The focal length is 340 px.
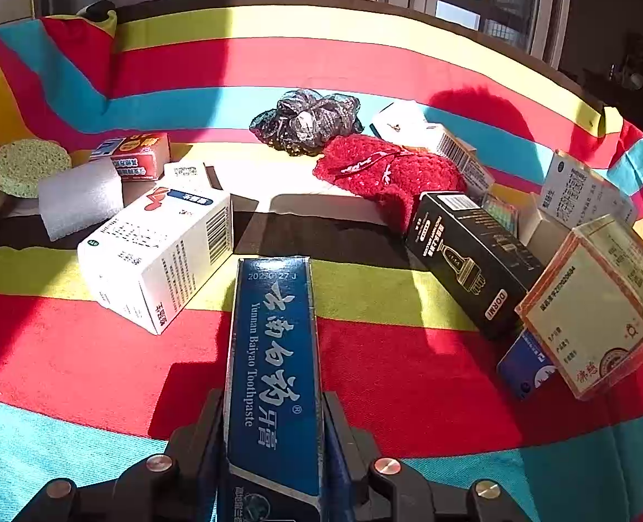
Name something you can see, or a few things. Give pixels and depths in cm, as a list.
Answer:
- white medicine box (161,257): 12.3 cm
- striped cloth (56,363): 11.4 cm
- green sponge disc (31,166): 20.2 cm
- black carton (476,257): 16.4 cm
- blue Yunnan Baiyao toothpaste box (274,374): 10.5 cm
- dark crumpled bag (305,119): 26.2 cm

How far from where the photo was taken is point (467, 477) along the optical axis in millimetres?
108

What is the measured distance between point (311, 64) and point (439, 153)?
20.4 cm

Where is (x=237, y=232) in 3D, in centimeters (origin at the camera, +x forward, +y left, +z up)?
(19.9, 5.0, 1.8)

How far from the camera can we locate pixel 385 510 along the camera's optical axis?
0.063 meters

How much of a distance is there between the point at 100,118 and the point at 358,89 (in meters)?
0.308

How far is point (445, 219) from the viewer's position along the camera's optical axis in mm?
178

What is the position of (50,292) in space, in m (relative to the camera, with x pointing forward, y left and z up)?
(0.143, 0.147, -0.012)

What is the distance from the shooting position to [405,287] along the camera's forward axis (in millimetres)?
184

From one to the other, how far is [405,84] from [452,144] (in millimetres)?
170

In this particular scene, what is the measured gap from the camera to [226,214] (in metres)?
0.162

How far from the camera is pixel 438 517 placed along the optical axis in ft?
0.198

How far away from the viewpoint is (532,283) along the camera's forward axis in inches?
5.64

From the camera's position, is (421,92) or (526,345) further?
(421,92)

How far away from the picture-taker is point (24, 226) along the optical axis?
0.183 m

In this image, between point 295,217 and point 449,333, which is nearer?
point 449,333

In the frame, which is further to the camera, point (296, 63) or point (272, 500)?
point (296, 63)

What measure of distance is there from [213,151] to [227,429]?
0.260 metres
